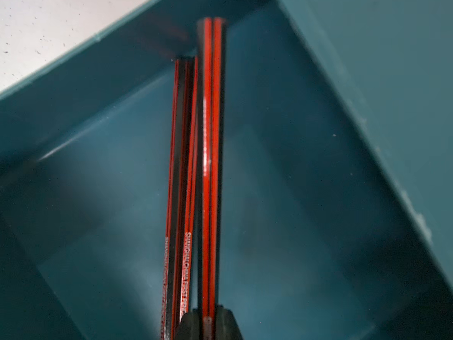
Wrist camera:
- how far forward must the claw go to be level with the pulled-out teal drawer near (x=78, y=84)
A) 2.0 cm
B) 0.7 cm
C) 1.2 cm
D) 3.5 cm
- D
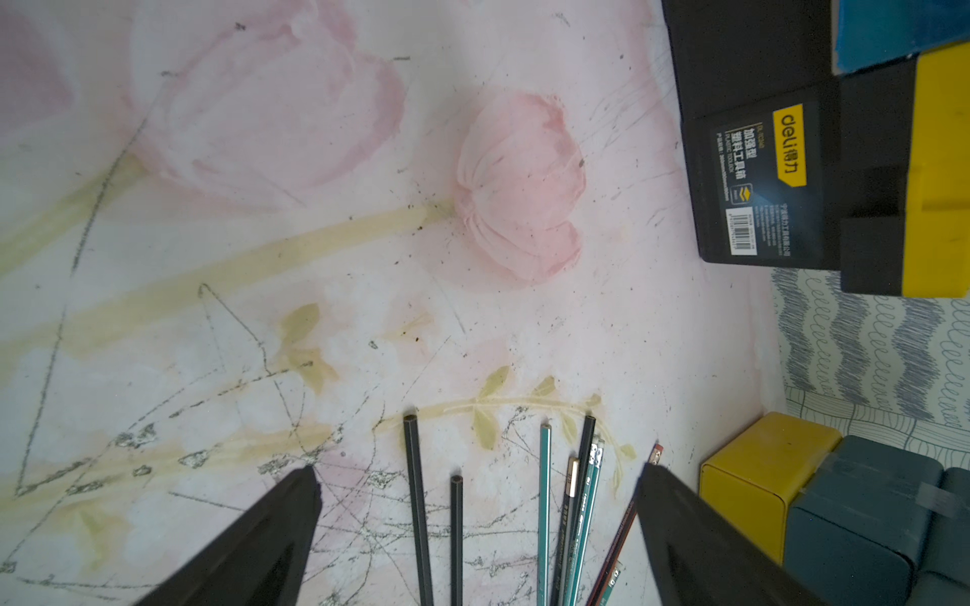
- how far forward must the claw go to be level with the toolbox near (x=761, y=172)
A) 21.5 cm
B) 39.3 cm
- A
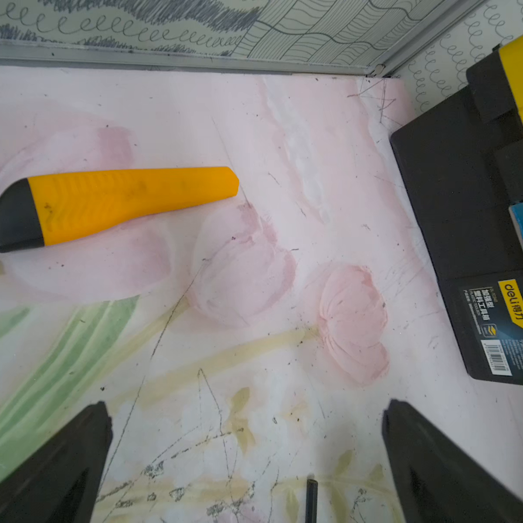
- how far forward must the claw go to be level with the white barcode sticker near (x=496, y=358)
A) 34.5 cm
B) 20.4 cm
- B
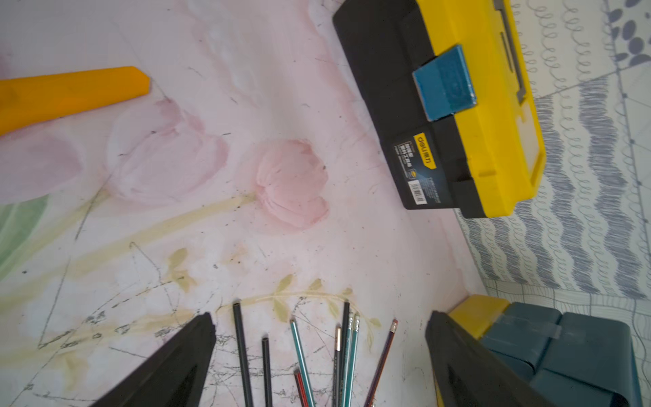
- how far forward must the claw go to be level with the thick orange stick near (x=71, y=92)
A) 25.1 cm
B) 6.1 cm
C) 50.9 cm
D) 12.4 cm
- D
